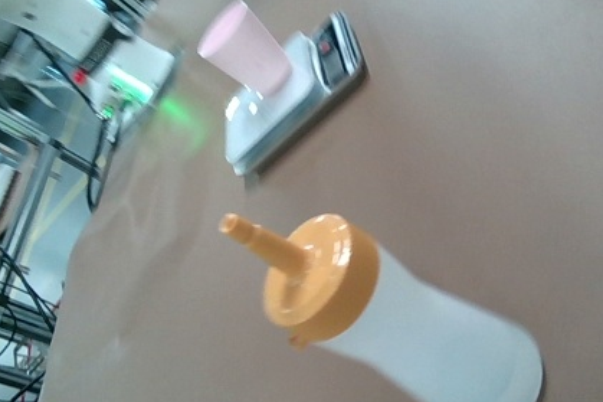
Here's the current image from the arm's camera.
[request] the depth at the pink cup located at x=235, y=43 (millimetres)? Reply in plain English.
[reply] In camera coordinates, the pink cup located at x=235, y=43 has a depth of 597 millimetres.
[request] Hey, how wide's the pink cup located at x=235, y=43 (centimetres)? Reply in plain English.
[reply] In reality, the pink cup located at x=235, y=43 is 6.3 centimetres wide.
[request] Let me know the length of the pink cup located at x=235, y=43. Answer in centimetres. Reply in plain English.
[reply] The maximum extent of the pink cup located at x=235, y=43 is roughly 10.8 centimetres.
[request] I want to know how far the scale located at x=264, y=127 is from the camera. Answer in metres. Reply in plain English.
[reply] The camera sees the scale located at x=264, y=127 at a depth of 0.630 metres.
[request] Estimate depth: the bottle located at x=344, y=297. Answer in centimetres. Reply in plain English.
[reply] The bottle located at x=344, y=297 is at a depth of 21.8 centimetres.
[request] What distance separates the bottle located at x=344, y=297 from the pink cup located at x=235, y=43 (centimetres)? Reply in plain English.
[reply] The bottle located at x=344, y=297 and the pink cup located at x=235, y=43 sit about 46.8 centimetres from each other.
